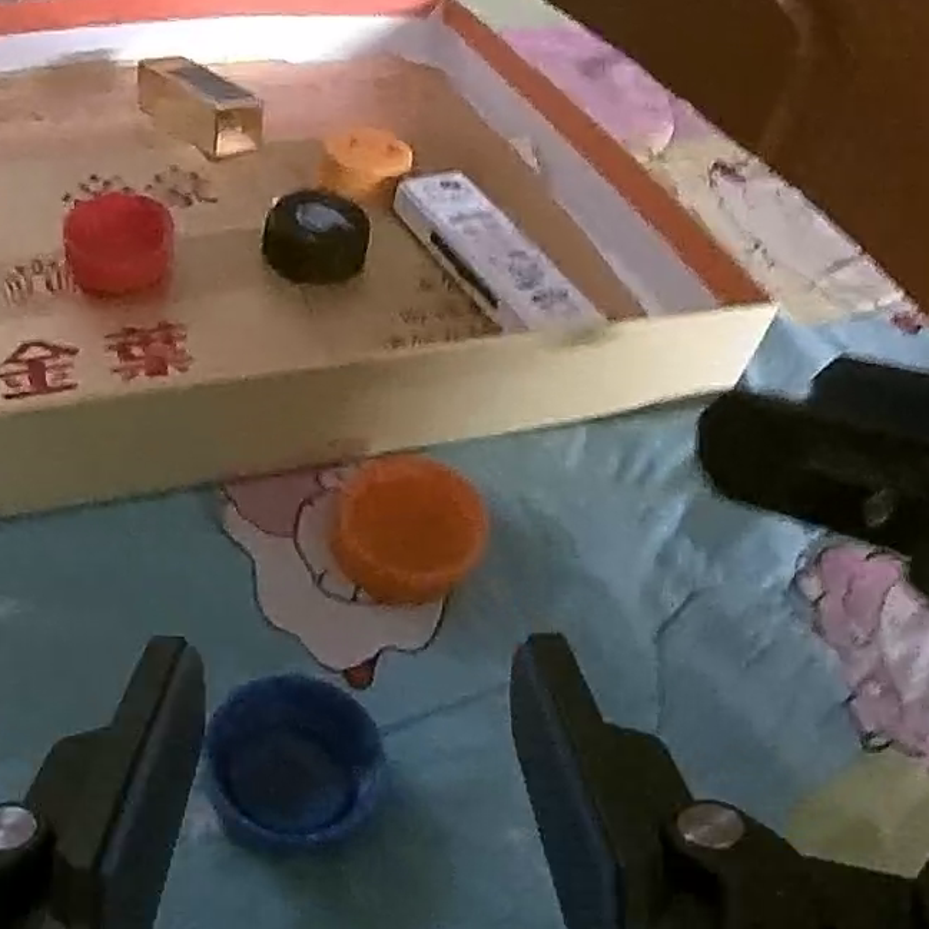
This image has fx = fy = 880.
Query: If the arm picks up objects in order from the left of the image to the right, which does it grab first, the small orange cap at pixel (410, 518) or the red cap at pixel (115, 234)?
Result: the red cap
Query: If the small orange cap at pixel (410, 518) were mistakenly moved to exactly where the red cap at pixel (115, 234) is, would it shift to the right or left?
Result: left
